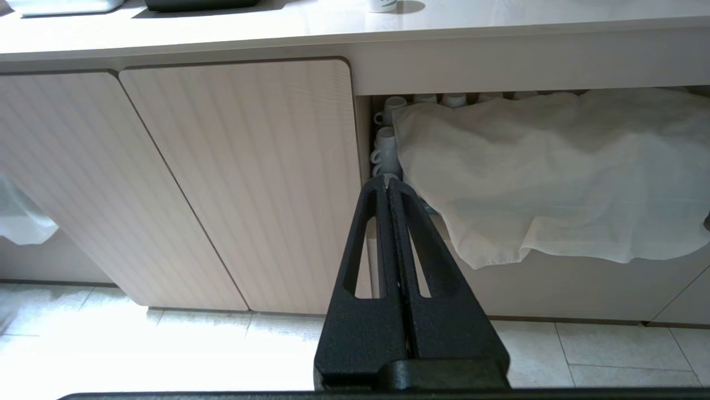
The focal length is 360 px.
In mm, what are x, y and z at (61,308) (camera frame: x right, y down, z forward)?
(-1090, 395, 1315)

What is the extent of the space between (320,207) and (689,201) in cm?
82.4

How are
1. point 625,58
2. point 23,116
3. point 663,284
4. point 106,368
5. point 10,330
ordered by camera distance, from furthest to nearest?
point 10,330
point 106,368
point 663,284
point 23,116
point 625,58

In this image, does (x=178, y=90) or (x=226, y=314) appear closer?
(x=178, y=90)

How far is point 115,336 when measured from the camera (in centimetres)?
122.0

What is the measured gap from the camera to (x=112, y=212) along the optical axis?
89.2 centimetres

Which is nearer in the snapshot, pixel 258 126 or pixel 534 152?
pixel 258 126

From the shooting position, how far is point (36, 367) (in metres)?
1.183

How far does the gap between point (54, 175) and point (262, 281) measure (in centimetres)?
56.1

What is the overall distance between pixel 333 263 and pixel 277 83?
0.493 meters

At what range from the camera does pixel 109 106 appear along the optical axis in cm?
67.0

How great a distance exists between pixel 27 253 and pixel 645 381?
6.562ft

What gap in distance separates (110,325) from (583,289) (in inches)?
59.56

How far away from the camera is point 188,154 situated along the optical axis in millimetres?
733

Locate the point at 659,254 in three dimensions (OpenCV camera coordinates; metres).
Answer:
(0.695, 0.121, 0.824)

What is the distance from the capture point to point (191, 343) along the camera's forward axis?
1.176 m

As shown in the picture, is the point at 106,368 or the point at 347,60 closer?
the point at 347,60

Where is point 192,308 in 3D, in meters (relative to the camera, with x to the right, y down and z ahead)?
(-0.560, 0.361, 1.218)

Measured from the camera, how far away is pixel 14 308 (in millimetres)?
1337

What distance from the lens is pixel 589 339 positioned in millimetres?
1068

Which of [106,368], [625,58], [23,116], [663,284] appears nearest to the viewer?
[625,58]

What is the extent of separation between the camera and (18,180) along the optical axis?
0.846 metres

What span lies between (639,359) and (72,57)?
5.000 ft
